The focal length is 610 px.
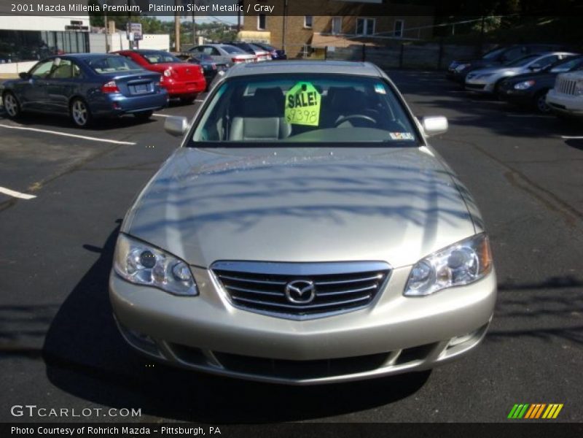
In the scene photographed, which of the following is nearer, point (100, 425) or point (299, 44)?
point (100, 425)

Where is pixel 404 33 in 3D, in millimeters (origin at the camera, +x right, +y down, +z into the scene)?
(9321, -15354, 50188)

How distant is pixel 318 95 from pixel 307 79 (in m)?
0.22

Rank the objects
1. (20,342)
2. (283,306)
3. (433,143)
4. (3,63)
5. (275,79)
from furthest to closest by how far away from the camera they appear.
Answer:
(3,63) > (433,143) > (275,79) > (20,342) > (283,306)

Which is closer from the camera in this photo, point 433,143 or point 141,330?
point 141,330

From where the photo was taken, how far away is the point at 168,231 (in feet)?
9.78

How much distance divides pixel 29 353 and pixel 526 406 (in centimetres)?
282

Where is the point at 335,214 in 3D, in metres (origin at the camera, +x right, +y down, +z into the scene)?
(0.22, -0.02, 3.00)

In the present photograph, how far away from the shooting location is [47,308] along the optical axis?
421 cm

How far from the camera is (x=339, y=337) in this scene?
2.65 m

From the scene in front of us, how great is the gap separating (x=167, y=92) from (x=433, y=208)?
1271 centimetres

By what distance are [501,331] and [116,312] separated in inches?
92.6

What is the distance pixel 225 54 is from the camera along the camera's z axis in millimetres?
21828

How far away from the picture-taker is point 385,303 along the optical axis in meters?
2.71

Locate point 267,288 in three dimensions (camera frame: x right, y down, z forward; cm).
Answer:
(-11, 31, 271)

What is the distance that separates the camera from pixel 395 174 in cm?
358

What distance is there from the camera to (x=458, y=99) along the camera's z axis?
18438 millimetres

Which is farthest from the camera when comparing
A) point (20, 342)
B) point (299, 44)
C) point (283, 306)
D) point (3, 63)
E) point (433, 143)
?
point (299, 44)

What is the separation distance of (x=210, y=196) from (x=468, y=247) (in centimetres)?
137

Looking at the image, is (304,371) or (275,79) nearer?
(304,371)

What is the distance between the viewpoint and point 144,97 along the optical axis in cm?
1288

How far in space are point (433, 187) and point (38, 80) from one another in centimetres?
1214

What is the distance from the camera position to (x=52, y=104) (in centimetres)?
1312
